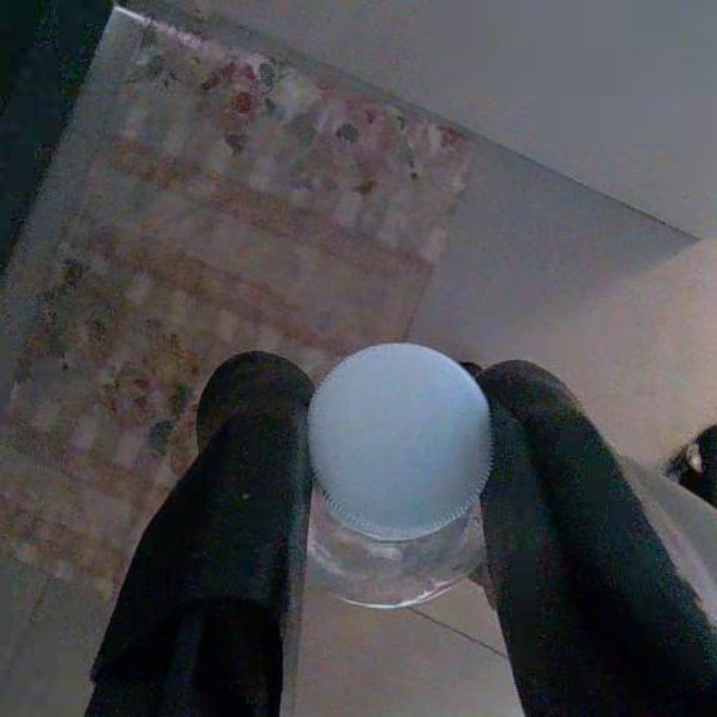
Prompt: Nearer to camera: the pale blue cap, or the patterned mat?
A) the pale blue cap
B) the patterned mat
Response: A

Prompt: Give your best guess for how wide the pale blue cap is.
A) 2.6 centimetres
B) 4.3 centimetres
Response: A

